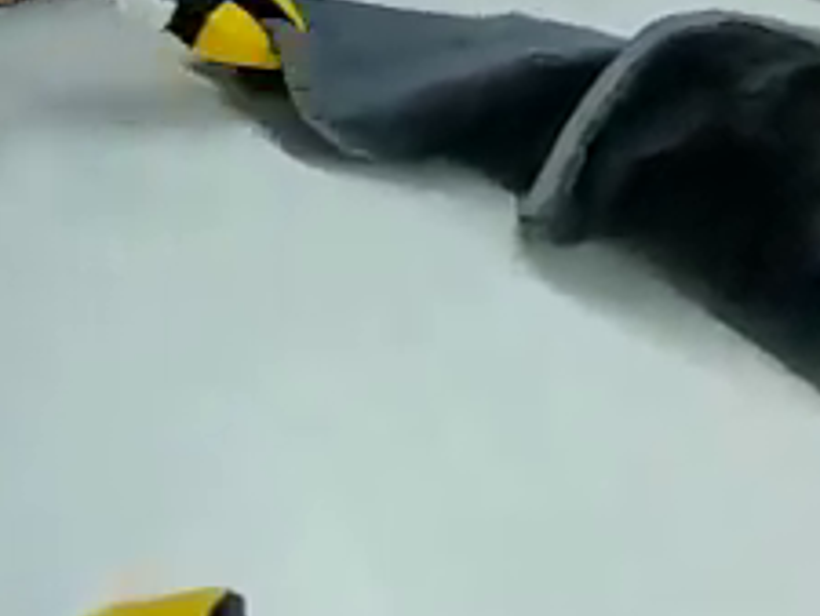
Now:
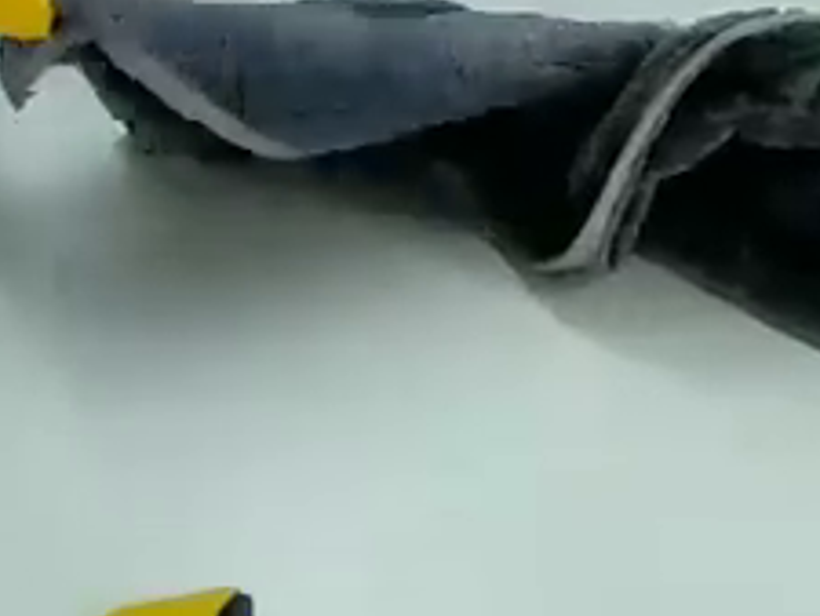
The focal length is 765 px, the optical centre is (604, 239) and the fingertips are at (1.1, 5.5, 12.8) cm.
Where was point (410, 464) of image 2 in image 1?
[387, 461]
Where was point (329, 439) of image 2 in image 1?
[309, 435]
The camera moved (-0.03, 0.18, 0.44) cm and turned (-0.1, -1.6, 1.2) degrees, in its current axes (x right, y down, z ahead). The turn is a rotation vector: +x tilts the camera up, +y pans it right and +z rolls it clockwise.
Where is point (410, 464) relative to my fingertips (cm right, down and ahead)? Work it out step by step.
In image 1: (387, 461)
Lens distortion: too large to triangulate
Depth ≈ 17.8 cm
Right of the camera ≈ -4.8 cm
Down from the camera ≈ 5.5 cm
From the fingertips = (right, down, depth) - fingertips = (-4.8, 5.5, 17.8) - (1.1, 5.5, 12.8) = (-5.9, 0.0, 5.0) cm
Is that point where the fingertips would close? no
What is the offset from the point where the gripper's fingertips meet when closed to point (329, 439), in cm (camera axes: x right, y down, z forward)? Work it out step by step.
In image 1: (309, 435)
Lens distortion: too large to triangulate
Depth ≈ 18.2 cm
Right of the camera ≈ -7.0 cm
Down from the camera ≈ 5.1 cm
From the fingertips = (right, down, depth) - fingertips = (-7.0, 5.1, 18.2) - (1.1, 5.5, 12.8) = (-8.1, -0.4, 5.4) cm
Is that point where the fingertips would close? no
